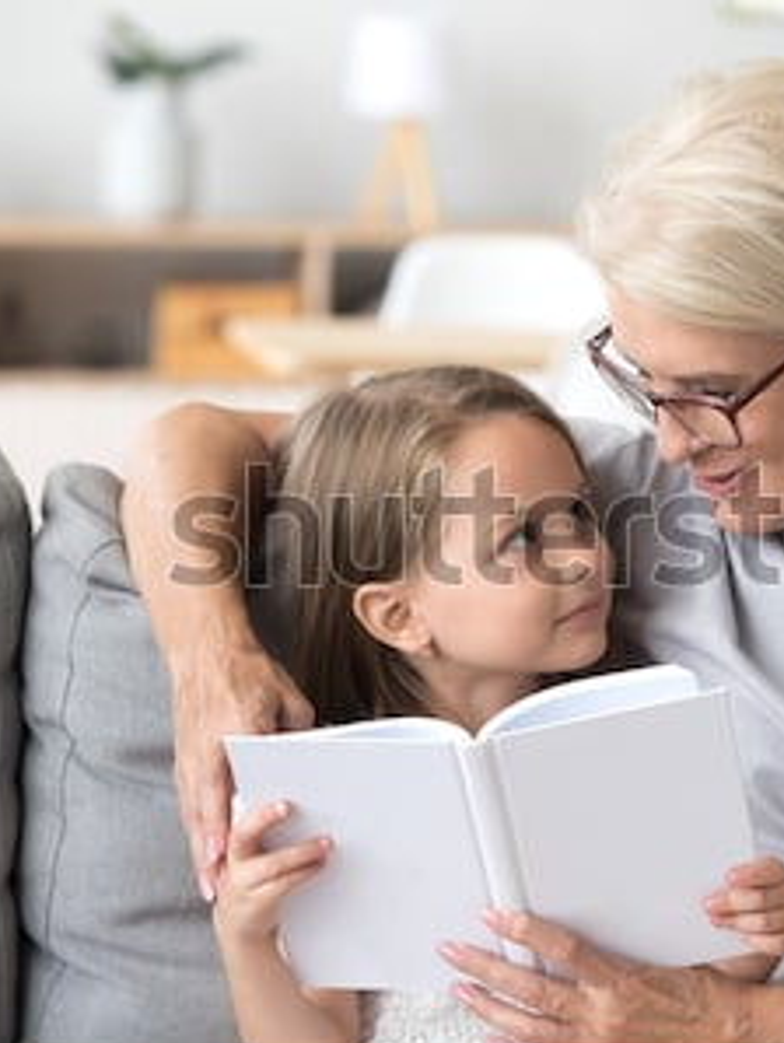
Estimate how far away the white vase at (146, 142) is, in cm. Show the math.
Edge pixels: (146, 80), (146, 221)
Real size ≈ 32.2 cm
Size in the image = 221 − 80 = 141 px
Focal length ≈ 2500 px
Distance = focal length × real size / size in the image = 2500 × 32.2 / 141 = 570.9 cm
